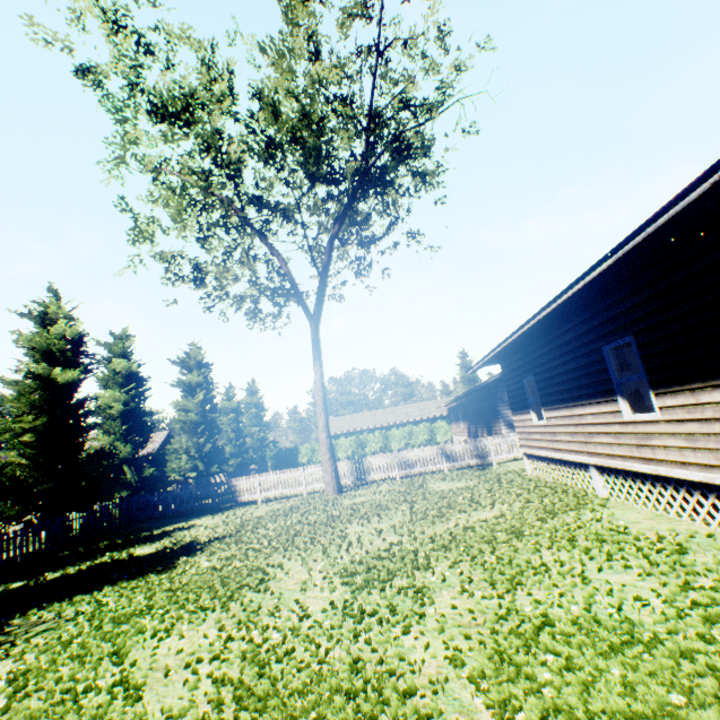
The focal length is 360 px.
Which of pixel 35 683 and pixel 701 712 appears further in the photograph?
pixel 35 683

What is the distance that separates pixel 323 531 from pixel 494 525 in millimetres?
4584

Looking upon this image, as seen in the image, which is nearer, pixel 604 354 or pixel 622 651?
pixel 622 651

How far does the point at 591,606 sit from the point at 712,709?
1.73 metres

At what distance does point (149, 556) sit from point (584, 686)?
11.7 m

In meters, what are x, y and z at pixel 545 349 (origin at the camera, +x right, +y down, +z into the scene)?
(5.39, -0.29, 10.53)

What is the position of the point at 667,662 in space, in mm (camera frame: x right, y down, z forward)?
(2730, 2691, 3217)

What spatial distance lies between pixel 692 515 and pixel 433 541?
479cm

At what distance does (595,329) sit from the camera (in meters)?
7.97

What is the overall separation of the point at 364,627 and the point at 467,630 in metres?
1.29

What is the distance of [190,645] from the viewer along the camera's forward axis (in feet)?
16.8

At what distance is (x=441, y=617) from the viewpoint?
4.61m

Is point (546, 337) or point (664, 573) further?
point (546, 337)

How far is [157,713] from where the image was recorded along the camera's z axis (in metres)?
3.80

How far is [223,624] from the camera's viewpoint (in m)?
5.48

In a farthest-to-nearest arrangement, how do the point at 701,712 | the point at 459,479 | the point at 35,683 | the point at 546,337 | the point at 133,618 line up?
the point at 459,479, the point at 546,337, the point at 133,618, the point at 35,683, the point at 701,712

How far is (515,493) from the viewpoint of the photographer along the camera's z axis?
36.1 feet

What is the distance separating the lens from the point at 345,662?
4.08m

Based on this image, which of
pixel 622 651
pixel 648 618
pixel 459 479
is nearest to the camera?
pixel 622 651

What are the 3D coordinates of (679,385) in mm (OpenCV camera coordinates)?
(5259, 431, 5953)

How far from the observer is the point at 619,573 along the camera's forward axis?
5.03 meters

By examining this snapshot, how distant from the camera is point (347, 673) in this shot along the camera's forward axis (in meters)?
3.90

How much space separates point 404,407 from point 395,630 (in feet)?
156
